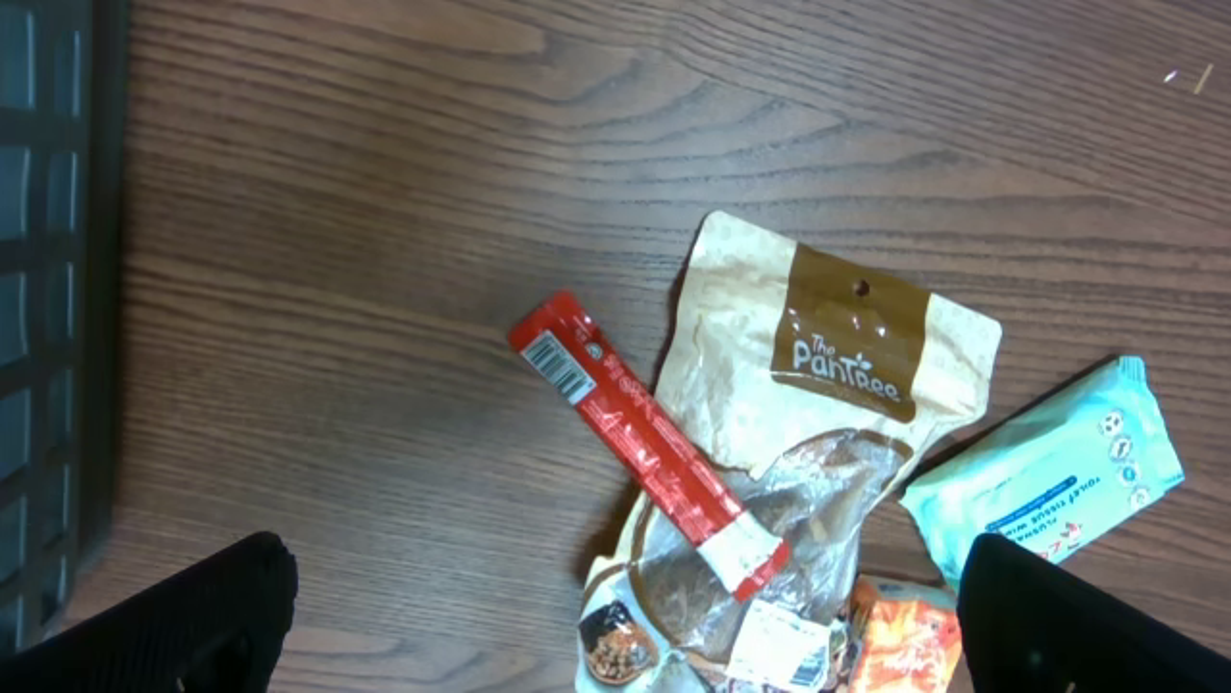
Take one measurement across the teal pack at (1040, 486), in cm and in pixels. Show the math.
Physical size: about 12.8 cm
Edges: (931, 556), (1158, 412)
Apparent size = sqrt((1158 - 931)^2 + (556 - 412)^2) = 269 px
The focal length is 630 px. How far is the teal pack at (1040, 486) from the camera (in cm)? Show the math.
Distance = focal length * physical size / apparent size = 630 * 12.8 / 269 = 30.0 cm
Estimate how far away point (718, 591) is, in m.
0.277
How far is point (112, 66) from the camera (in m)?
0.220
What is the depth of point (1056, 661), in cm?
7.0
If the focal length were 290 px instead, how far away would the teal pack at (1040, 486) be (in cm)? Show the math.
Distance = focal length * physical size / apparent size = 290 * 12.8 / 269 = 13.8 cm
